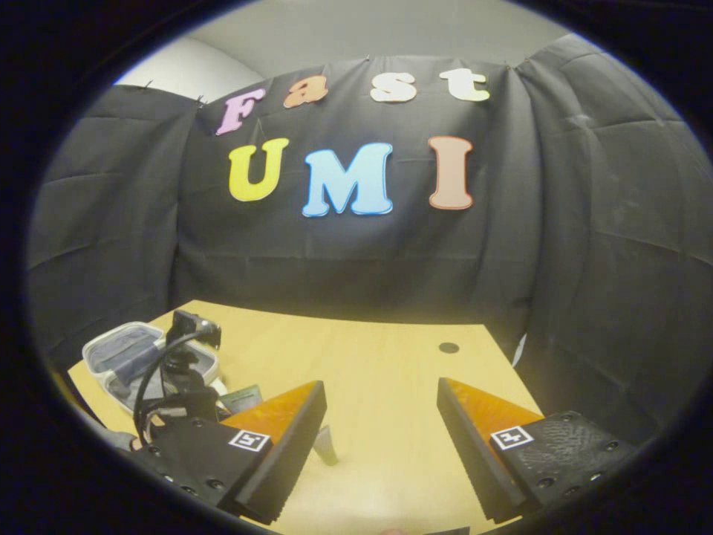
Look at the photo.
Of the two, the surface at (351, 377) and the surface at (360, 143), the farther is the surface at (360, 143).
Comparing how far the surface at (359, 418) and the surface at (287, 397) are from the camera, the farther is the surface at (359, 418).
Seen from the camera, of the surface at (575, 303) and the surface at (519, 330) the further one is the surface at (519, 330).
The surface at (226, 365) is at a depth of 18.0 inches.
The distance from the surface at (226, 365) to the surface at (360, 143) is 34.7 inches.
